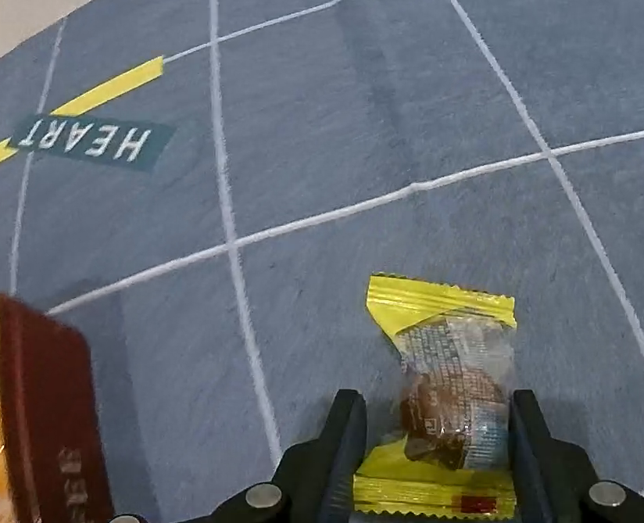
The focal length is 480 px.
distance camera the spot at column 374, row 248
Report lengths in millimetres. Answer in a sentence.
From the viewpoint of this photo, the spot at column 374, row 248 is 165 millimetres away.

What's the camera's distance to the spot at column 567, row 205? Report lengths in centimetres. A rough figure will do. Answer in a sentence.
Seen from the camera, the spot at column 567, row 205 lies at a depth of 15 centimetres.

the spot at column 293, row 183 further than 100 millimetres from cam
yes

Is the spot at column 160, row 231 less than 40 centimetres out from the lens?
yes

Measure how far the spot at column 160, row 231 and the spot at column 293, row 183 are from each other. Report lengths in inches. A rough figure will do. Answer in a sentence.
The 3D distance between the spot at column 160, row 231 and the spot at column 293, row 183 comes to 2 inches.

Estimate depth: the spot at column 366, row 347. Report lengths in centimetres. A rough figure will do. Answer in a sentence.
The range from the camera to the spot at column 366, row 347 is 15 centimetres.

